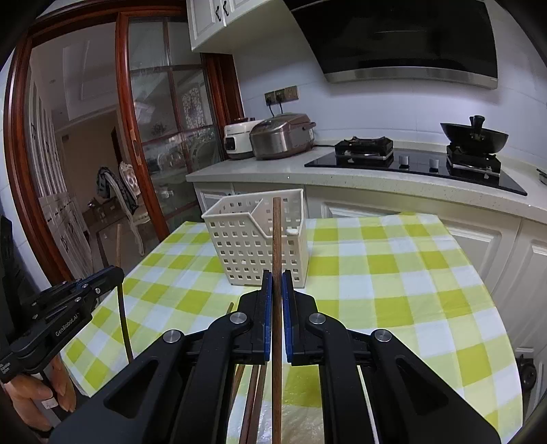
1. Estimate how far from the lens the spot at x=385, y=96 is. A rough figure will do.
81 centimetres
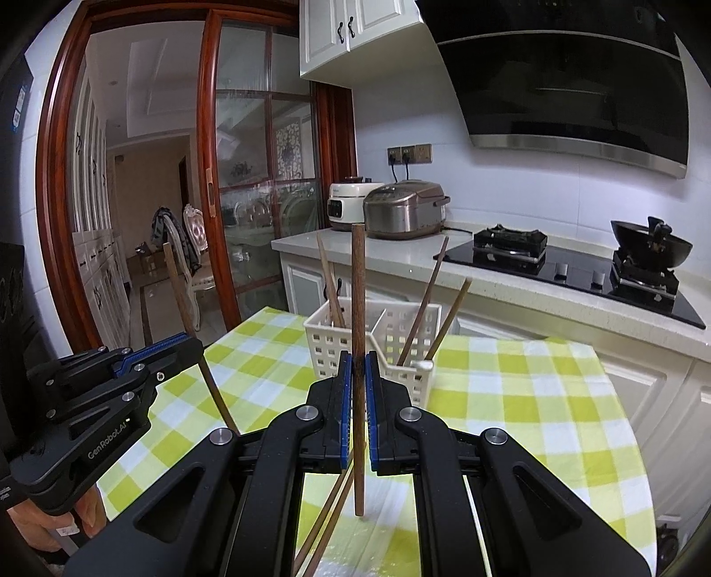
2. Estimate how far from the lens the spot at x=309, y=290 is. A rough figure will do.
112 centimetres
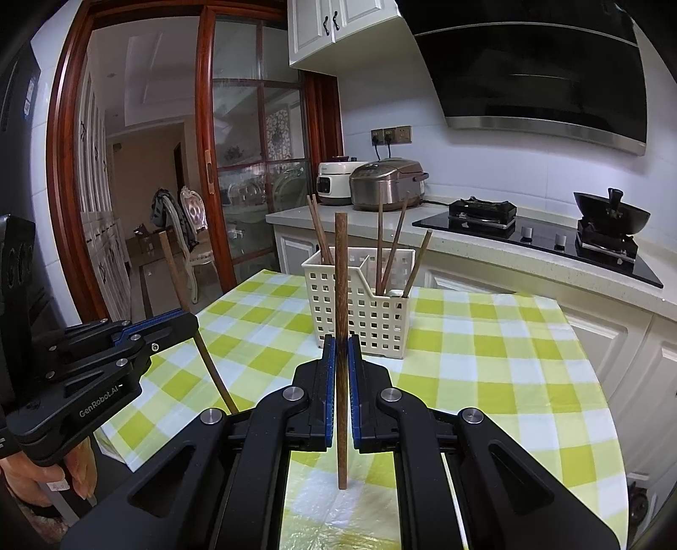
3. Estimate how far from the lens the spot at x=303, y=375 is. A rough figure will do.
9 centimetres
